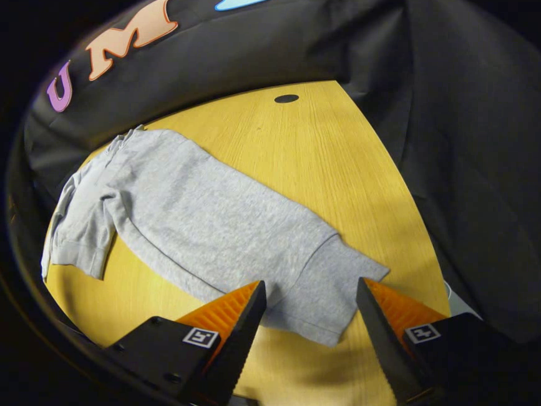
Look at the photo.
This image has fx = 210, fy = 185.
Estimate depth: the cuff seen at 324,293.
approximately 5.6 inches
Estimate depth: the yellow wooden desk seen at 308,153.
approximately 10.6 inches
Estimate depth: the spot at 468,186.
approximately 14.2 inches
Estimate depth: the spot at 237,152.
approximately 12.0 inches
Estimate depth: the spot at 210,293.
approximately 6.4 inches
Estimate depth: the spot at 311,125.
approximately 12.6 inches
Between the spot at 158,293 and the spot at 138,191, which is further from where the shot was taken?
the spot at 138,191
